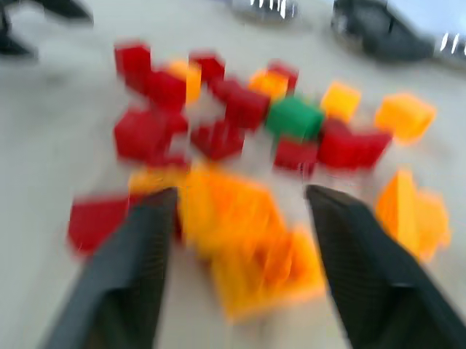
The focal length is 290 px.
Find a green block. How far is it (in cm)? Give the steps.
Pixel: (292, 118)
Edge pixels: (269, 111), (320, 128)
Apparent size = sqrt((320 - 269)^2 + (128 - 111)^2) = 54 px
Physical size ≈ 4.6 cm
Distance from the camera = focal length * physical size / apparent size = 290 * 4.6 / 54 = 24.7 cm
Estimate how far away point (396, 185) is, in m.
0.191
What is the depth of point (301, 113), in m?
0.237
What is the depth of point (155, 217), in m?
0.079
